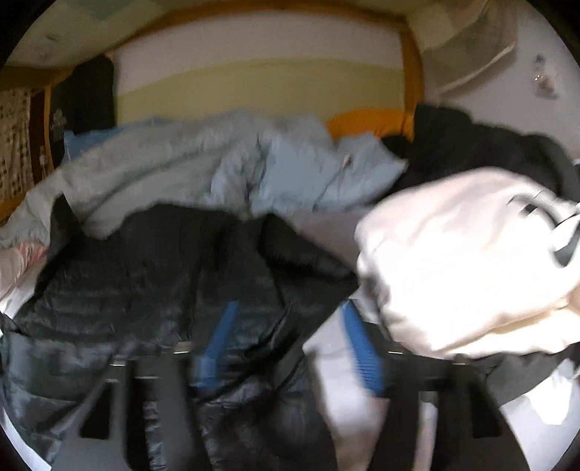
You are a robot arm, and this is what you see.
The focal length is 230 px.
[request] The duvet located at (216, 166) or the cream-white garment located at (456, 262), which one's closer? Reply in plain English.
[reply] The cream-white garment is nearer the lens.
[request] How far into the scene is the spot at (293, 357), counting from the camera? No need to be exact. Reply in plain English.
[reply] Approximately 19 centimetres.
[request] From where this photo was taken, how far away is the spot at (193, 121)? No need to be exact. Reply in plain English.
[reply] Somewhere near 70 centimetres.
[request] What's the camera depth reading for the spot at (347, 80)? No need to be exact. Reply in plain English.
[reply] Looks like 86 centimetres.
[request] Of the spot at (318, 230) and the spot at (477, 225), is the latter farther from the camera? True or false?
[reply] false
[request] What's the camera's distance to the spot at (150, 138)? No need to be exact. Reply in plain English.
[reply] About 58 centimetres from the camera.
